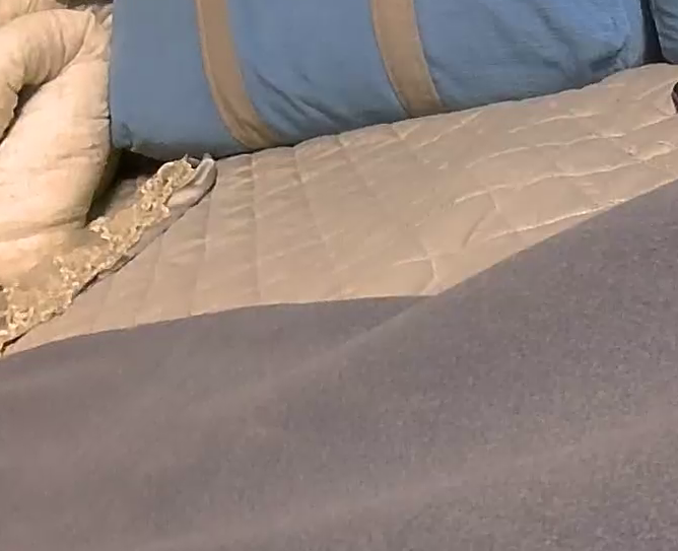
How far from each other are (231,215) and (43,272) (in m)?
0.206

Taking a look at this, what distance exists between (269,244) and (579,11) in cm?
28.9

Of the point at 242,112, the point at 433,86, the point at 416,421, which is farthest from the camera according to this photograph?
the point at 242,112

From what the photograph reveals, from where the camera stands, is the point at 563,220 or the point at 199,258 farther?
the point at 199,258

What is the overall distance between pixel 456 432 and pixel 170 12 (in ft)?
2.296

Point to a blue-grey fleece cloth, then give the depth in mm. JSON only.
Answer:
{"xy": [649, 391], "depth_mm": 188}

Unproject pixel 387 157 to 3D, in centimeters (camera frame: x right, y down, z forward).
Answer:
(3.7, -9.5, 60.5)

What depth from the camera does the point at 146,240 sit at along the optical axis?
70.4 centimetres

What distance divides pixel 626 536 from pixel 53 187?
0.748m

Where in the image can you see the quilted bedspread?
(394, 191)

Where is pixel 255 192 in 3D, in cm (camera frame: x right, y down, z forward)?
(-7.7, -7.7, 68.5)

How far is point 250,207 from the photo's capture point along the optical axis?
65.0 cm

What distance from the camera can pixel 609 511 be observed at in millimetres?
154

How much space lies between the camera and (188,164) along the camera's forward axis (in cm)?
81.7

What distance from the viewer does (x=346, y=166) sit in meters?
0.639

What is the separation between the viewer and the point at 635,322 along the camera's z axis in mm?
208

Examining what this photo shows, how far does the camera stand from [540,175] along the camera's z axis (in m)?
0.412

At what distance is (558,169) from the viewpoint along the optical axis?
41.3 cm

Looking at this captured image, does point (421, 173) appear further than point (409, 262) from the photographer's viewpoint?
Yes
